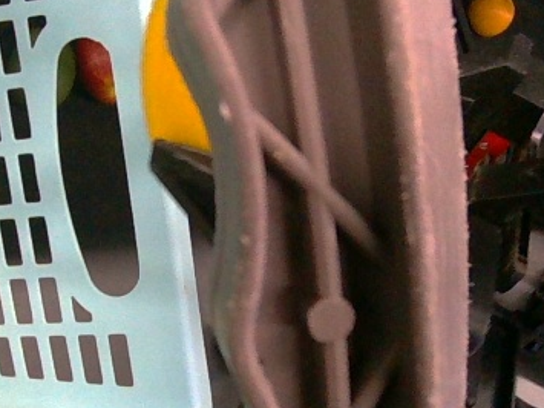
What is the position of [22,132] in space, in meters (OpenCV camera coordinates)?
(-0.109, -0.031, 0.267)

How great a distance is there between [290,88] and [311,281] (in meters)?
0.021

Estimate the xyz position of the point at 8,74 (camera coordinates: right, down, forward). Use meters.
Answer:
(-0.112, -0.055, 0.261)

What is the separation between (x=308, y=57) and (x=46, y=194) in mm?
220

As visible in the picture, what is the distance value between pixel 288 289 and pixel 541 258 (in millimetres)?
109

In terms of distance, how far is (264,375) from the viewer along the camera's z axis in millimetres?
67

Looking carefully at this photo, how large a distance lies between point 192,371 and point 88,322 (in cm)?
5.3

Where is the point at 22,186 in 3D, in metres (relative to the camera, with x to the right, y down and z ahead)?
(-0.109, -0.008, 0.266)

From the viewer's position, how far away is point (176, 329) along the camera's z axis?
0.816ft

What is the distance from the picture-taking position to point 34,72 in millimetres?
255

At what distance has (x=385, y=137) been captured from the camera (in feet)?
0.213

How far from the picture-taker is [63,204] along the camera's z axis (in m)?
0.260

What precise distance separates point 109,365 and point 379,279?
0.222 meters

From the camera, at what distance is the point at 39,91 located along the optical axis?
0.257 meters

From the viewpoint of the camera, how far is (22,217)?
269 millimetres

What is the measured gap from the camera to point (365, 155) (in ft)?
0.218

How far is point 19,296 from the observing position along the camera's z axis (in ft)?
0.909

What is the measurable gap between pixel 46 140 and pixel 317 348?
22.0 cm
